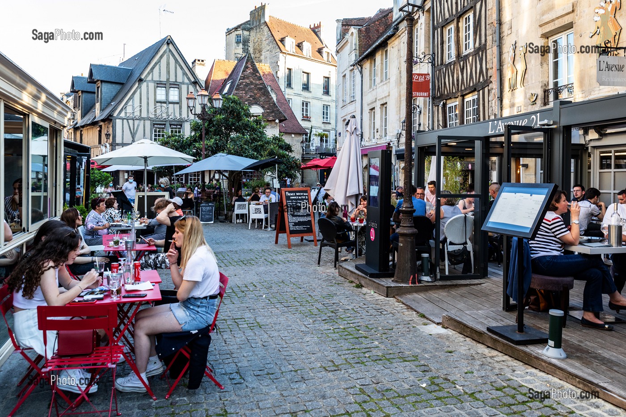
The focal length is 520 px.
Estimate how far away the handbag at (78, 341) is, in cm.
365.0
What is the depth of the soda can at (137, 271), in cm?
465.2
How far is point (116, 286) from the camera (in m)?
4.020
